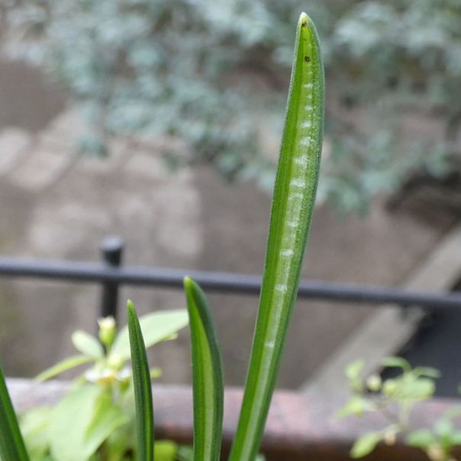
Operator: closer to camera: the vertical railing post at pixel (110, 286) or the green leaf at pixel (151, 331)?
Robot: The green leaf
Operator: What's the 3D distance the vertical railing post at pixel (110, 286) to the green leaf at pixel (151, 331), in cm?
Robot: About 15.4 centimeters
